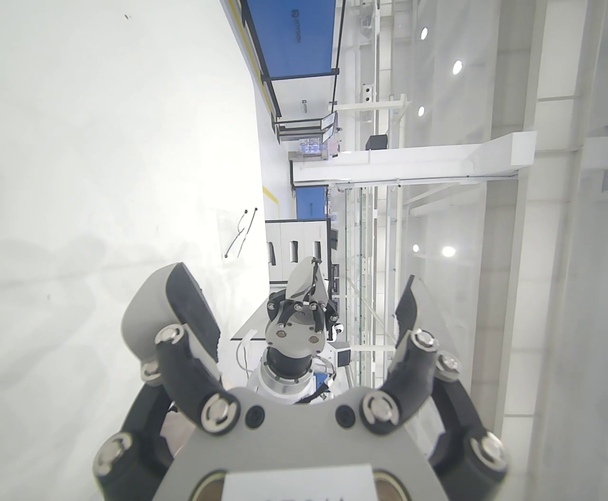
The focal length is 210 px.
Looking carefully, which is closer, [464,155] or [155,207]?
[155,207]

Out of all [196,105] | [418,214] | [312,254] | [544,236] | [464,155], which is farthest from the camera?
[418,214]

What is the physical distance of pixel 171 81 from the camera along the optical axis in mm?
229

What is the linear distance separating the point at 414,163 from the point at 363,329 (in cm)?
329.2

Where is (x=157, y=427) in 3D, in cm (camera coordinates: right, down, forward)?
(-4.9, 5.9, 7.3)

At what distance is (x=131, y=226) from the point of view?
179 millimetres

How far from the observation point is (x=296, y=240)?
41.96 inches

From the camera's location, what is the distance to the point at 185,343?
0.076 m

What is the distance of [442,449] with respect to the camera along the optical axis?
66mm

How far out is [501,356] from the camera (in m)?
2.974

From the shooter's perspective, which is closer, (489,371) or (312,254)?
(312,254)

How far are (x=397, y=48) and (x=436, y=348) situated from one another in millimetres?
5729

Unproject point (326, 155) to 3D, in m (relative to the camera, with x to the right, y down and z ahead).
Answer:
(0.398, -1.526, 3.157)

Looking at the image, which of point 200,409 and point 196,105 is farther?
point 196,105

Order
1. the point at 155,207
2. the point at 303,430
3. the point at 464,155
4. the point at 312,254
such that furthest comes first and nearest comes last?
1. the point at 464,155
2. the point at 312,254
3. the point at 155,207
4. the point at 303,430

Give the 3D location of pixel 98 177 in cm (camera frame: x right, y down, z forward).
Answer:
(-14.4, -5.8, 15.2)

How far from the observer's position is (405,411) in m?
0.061

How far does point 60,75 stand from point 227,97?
11.91 inches

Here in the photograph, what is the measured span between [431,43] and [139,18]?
17.419ft

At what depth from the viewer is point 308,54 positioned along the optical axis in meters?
1.946

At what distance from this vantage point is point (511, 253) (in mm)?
2736

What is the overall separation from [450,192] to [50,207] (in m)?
4.256

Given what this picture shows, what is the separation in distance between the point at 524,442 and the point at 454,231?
298.7 centimetres
